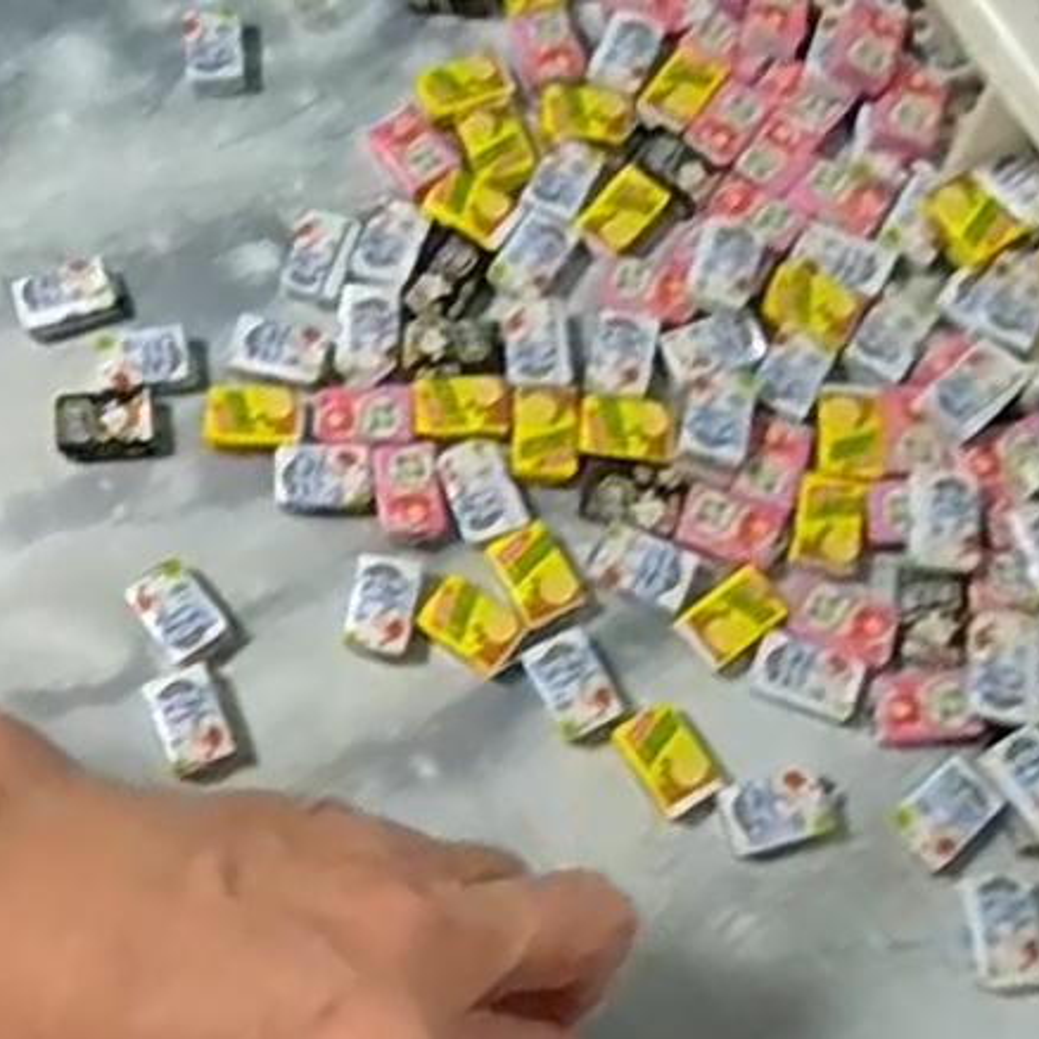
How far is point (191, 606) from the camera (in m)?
0.383
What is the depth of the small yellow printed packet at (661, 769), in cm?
37.1
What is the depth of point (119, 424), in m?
0.402
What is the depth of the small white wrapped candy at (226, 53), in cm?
44.6
